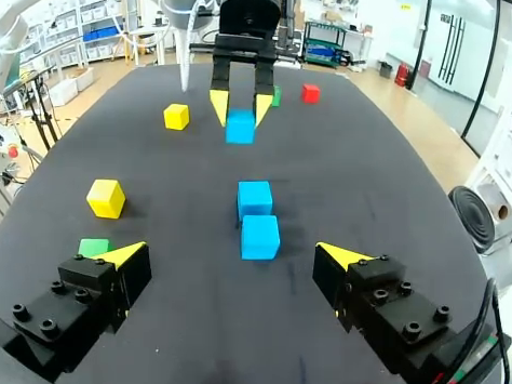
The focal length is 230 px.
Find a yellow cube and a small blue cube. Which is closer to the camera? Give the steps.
Yellow cube: pixel (105, 198), depth ≈ 20.0 cm
Small blue cube: pixel (260, 241), depth ≈ 17.9 cm
Comparison: 17.9 < 20.0
Answer: small blue cube
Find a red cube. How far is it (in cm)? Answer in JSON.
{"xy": [311, 92], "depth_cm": 44.6}
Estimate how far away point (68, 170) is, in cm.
27.0
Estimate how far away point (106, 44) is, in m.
3.458
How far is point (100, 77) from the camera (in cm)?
286.0
